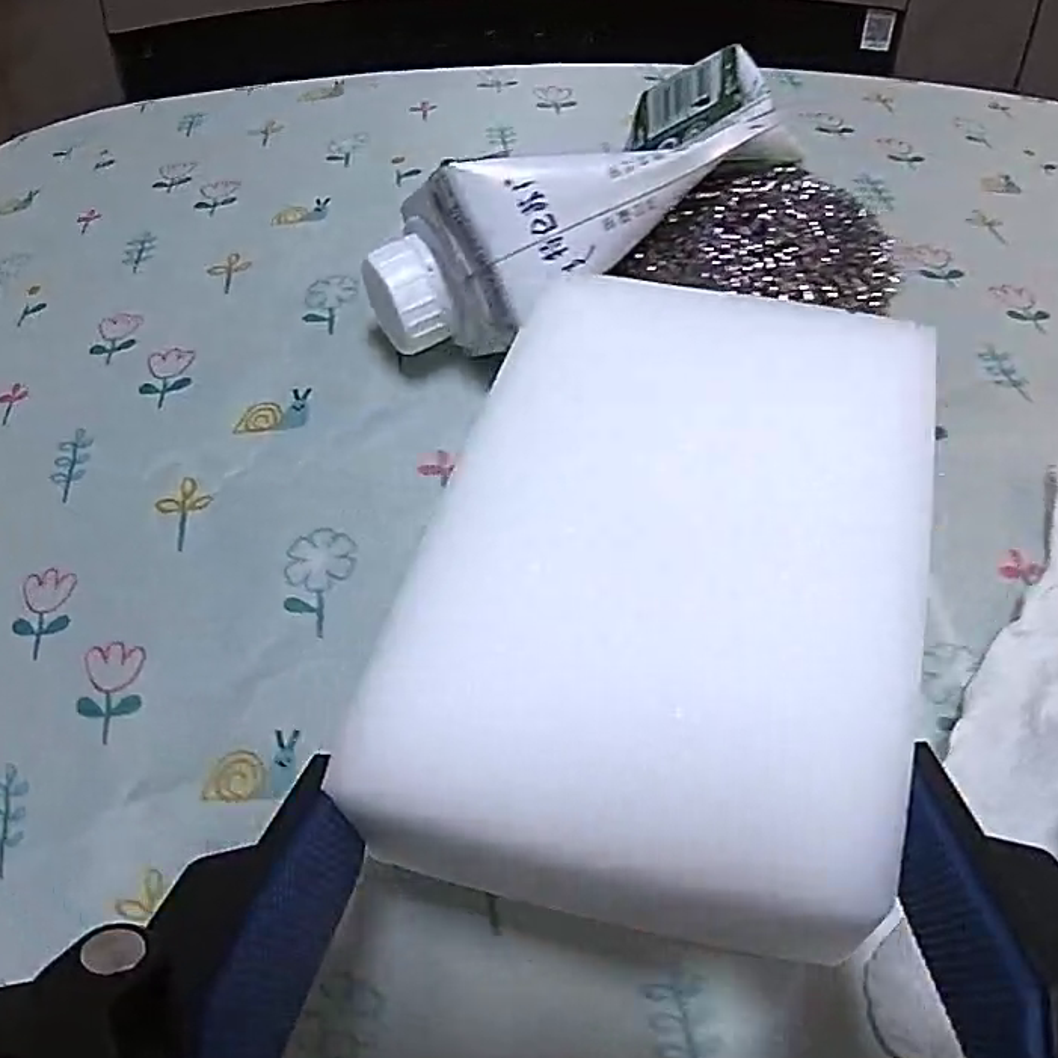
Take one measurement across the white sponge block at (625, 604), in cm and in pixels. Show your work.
Actual span ≈ 6.8 cm
Endpoints: (411, 569), (920, 654)
Span in pixels = √((920 - 411)² + (654 - 569)²) = 516 px
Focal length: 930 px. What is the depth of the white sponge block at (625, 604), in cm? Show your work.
Depth = focal length × actual span / span in pixels = 930 × 6.8 / 516 = 12.3 cm
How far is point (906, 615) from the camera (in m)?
0.117
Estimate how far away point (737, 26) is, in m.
0.613
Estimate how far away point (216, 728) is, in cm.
16.9
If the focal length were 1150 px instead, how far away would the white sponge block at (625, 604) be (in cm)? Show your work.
Depth = focal length × actual span / span in pixels = 1150 × 6.8 / 516 = 15.2 cm
